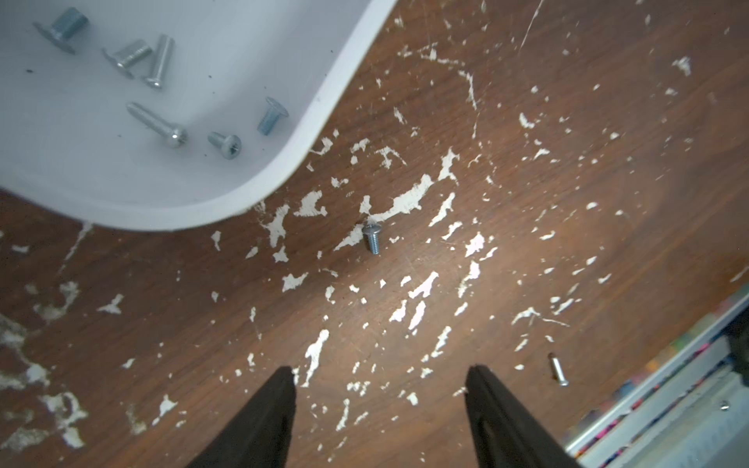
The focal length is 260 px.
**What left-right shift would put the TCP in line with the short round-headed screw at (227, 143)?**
I'd say 6.9 centimetres left.

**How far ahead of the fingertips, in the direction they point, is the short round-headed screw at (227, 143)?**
Roughly 6.3 centimetres.

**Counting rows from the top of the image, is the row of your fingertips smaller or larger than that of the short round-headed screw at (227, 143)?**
The row number is larger for the fingertips.

